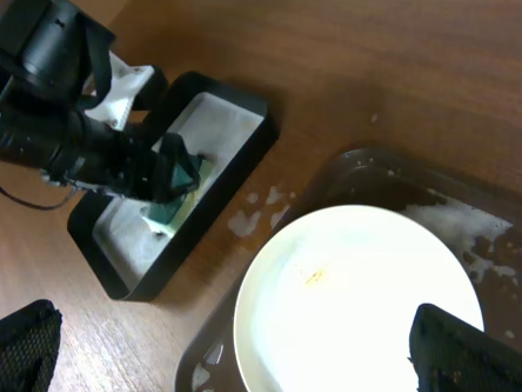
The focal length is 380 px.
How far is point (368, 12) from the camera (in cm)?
46.0
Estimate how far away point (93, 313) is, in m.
0.46
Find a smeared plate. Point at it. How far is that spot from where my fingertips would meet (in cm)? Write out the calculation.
Where the fingertips would meet: pixel (232, 321), depth ≈ 9.5 cm
Smeared plate: pixel (345, 272), depth ≈ 32.2 cm
Forward = object depth - fingertip depth = 32.2 - 9.5 = 22.7 cm
Right of the fingertips ≈ 9.5 cm
Down from the fingertips ≈ 4.2 cm
Distance = sqrt(forward^2 + right^2 + down^2) = sqrt(22.7^2 + 9.5^2 + 4.2^2) = 25.0 cm
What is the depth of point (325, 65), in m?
0.46
